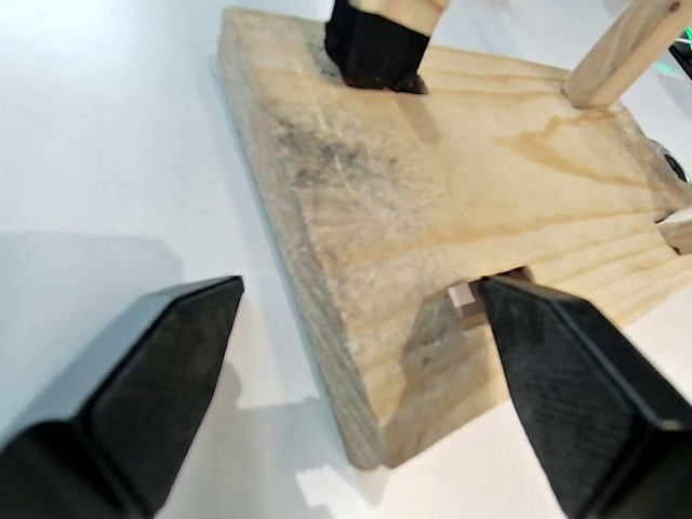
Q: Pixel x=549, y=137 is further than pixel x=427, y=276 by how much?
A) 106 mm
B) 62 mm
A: B
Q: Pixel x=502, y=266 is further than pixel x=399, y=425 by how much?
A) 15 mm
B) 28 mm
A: B
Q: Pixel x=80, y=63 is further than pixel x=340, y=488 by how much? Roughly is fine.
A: 22 mm
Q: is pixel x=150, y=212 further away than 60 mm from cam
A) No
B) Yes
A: B
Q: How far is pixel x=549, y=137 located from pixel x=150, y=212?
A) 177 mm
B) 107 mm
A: A
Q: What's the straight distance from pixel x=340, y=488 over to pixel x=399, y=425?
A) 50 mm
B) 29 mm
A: B
